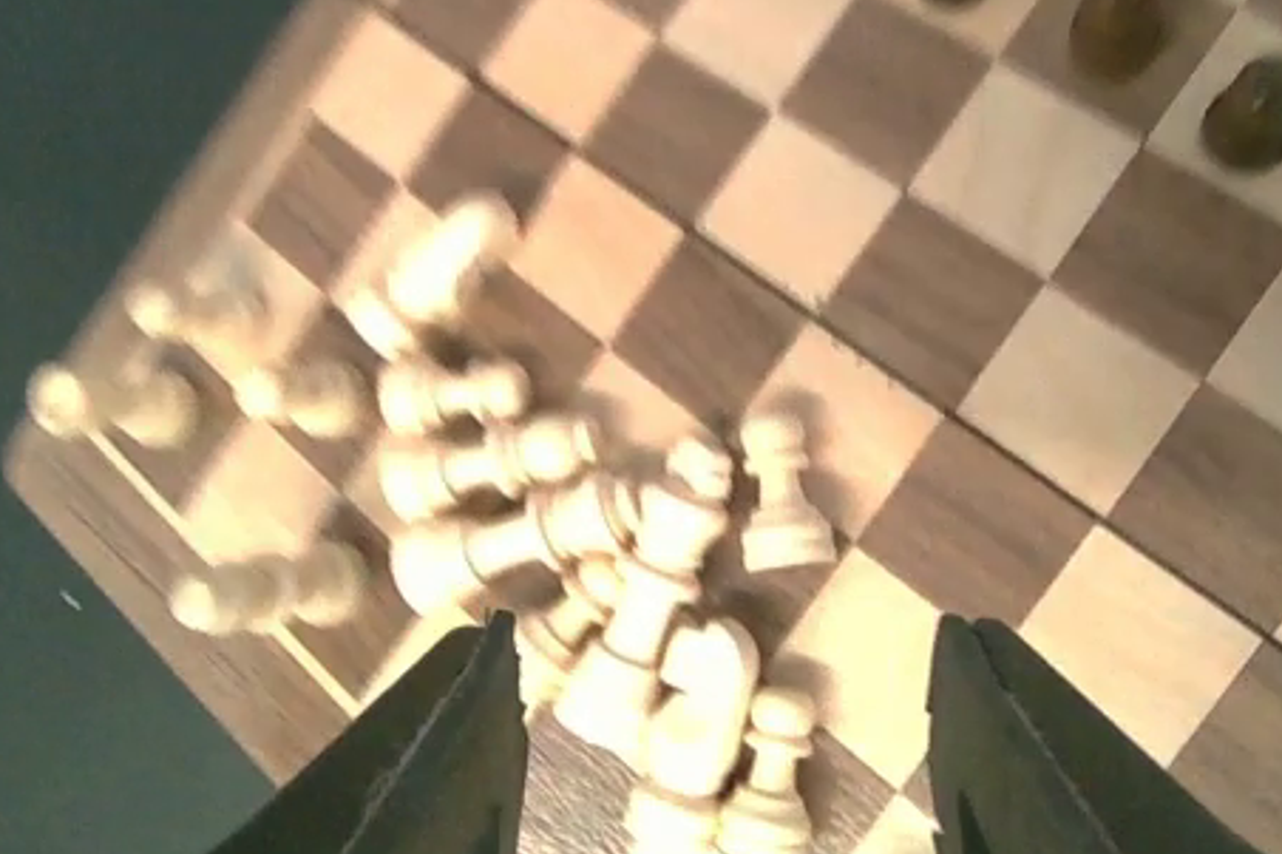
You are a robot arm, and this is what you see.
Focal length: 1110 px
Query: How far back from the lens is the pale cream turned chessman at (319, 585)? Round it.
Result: 9 inches
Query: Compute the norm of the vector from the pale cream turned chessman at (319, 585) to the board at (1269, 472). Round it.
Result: 7 inches
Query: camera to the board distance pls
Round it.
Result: 7 inches
